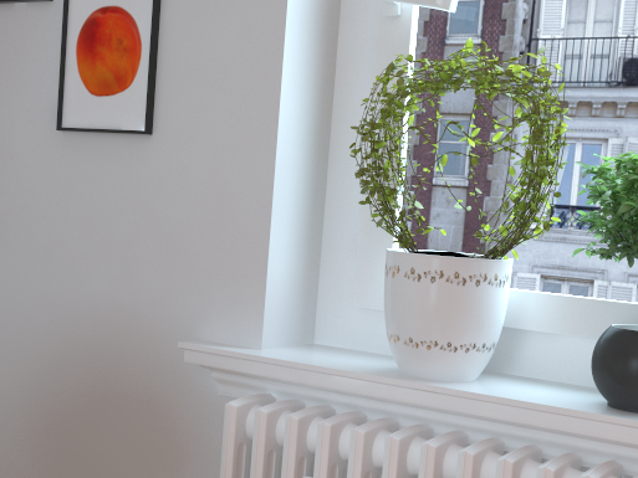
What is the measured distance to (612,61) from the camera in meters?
1.87

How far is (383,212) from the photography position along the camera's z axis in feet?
6.28

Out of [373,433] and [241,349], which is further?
[241,349]

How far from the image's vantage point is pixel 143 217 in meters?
2.18

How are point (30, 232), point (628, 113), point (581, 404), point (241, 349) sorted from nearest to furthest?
1. point (581, 404)
2. point (628, 113)
3. point (241, 349)
4. point (30, 232)

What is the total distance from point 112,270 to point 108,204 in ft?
0.44

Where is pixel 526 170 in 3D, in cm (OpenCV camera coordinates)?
(36, -12, 194)

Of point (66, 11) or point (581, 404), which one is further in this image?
point (66, 11)

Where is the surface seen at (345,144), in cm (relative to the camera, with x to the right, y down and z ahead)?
(5, -18, 215)

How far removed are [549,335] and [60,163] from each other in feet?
3.49

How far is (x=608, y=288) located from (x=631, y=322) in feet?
0.23

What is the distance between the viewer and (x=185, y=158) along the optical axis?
2.13 meters

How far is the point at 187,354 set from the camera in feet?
6.71

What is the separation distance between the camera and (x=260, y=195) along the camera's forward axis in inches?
80.0

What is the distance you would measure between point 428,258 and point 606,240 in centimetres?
28

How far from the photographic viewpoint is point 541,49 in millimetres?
1812

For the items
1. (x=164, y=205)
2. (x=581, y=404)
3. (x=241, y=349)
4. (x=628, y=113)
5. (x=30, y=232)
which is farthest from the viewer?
(x=30, y=232)

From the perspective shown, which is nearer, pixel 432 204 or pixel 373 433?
pixel 373 433

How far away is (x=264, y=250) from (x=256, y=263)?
0.10ft

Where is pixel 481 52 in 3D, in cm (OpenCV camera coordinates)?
(29, -33, 199)

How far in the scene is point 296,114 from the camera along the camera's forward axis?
206cm

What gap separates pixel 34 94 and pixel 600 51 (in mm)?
1170

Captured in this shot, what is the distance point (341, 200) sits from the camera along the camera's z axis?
2.15m
